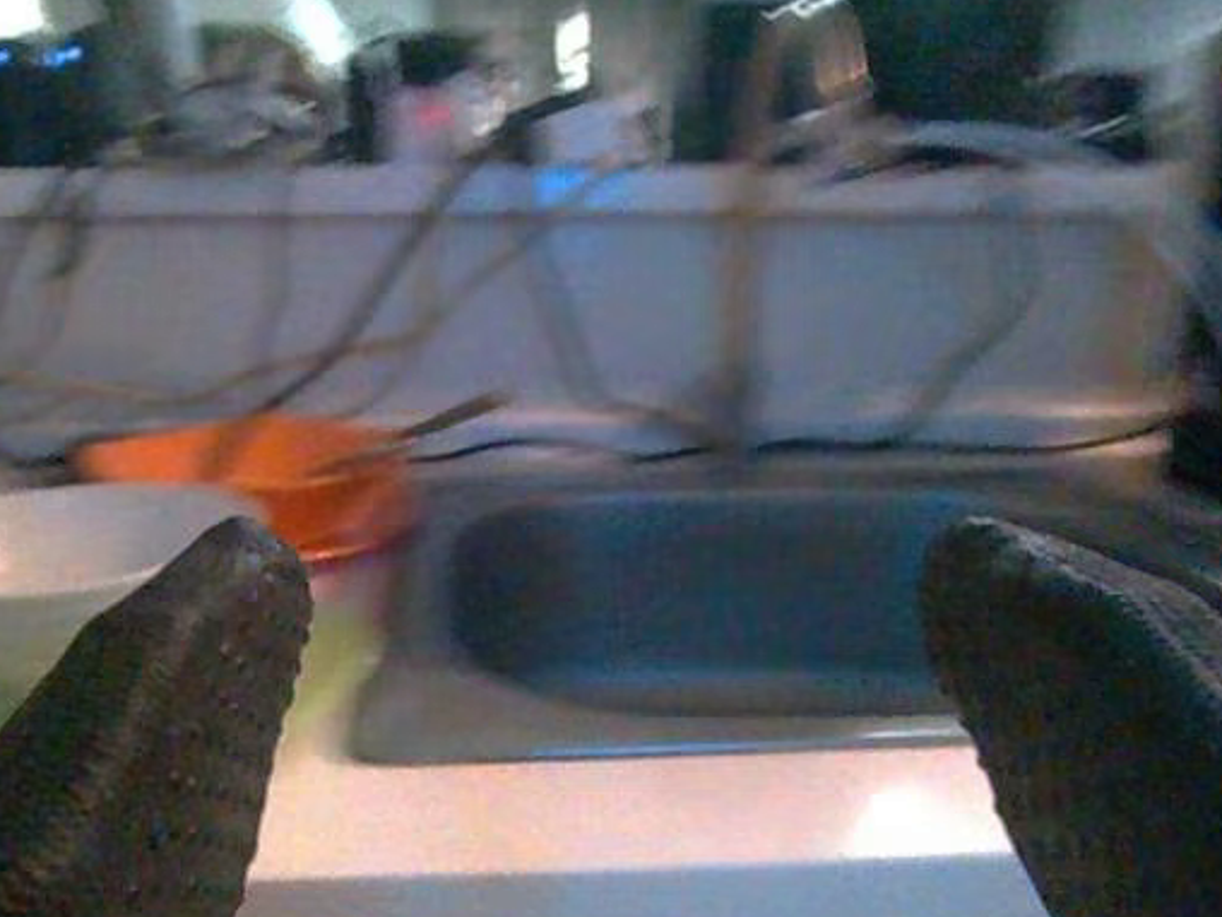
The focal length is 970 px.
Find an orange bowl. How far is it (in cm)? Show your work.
Pixel: (347, 511)
Opposite edges: (74, 462), (409, 499)
Size in the image = √((409 − 74)² + (499 − 462)²) = 337 px
True size ≈ 20.8 cm
Distance from the camera = focal length × true size / size in the image = 970 × 20.8 / 337 = 59.9 cm
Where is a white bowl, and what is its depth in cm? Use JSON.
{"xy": [15, 576], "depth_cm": 44.4}
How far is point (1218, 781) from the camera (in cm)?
6.3
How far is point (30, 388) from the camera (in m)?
0.78
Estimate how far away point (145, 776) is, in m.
0.07
